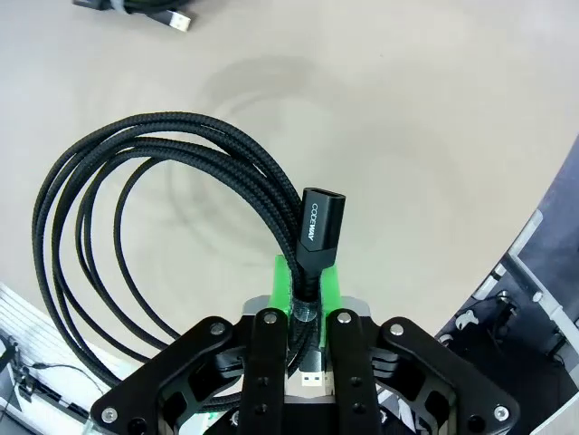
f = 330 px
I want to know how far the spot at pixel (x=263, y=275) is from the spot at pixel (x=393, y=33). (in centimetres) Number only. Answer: 21.0
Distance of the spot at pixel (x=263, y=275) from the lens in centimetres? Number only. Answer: 26.9
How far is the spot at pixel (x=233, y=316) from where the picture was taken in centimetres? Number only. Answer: 29.0
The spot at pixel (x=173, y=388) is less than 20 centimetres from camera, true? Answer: yes
